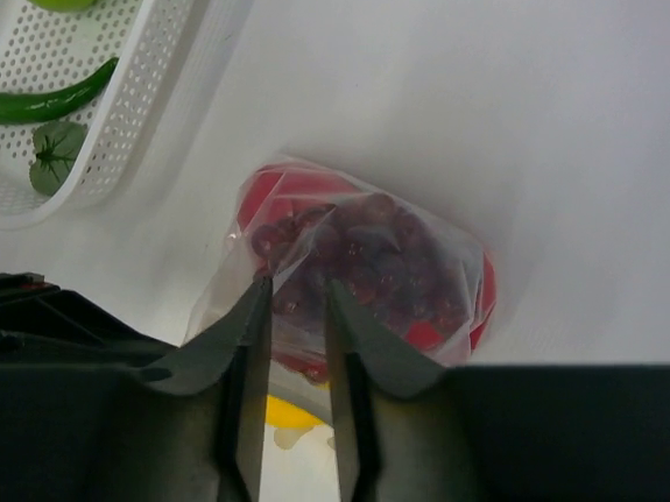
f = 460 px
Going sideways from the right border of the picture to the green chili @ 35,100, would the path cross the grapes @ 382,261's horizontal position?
yes
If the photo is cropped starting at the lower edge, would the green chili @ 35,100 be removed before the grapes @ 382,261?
no
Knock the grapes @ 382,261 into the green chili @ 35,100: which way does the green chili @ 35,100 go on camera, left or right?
left
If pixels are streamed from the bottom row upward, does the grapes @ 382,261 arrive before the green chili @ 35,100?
yes
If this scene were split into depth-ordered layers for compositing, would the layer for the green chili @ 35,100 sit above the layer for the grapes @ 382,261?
no
